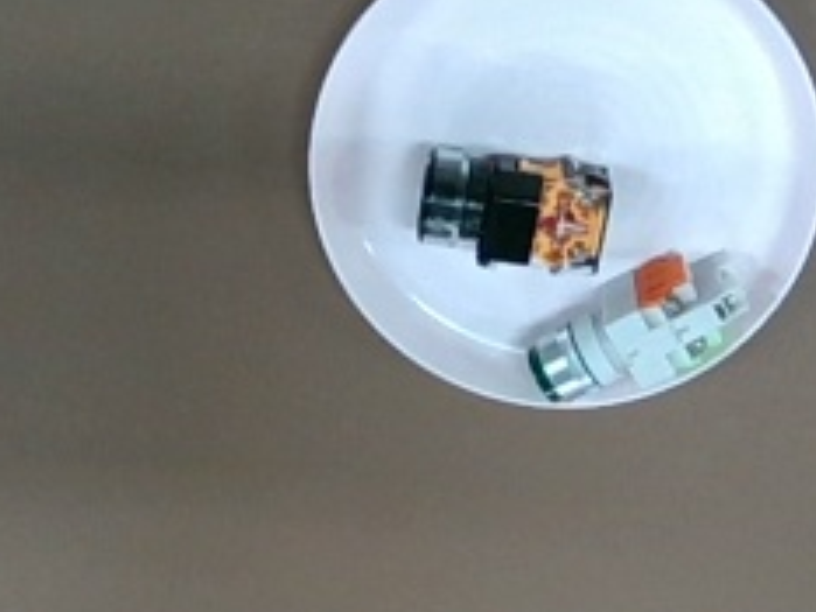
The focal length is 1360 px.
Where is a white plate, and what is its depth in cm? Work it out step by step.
Position in the image: (562, 36)
Edges: (320, 235), (804, 70)
Span in the image = sqrt((804 - 320)^2 + (235 - 70)^2) = 511 px
Actual span ≈ 18.4 cm
Distance from the camera = focal length * actual span / span in the image = 1360 * 18.4 / 511 = 49.0 cm
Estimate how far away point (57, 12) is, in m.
0.492
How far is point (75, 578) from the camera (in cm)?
59.2
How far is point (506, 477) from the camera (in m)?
0.559
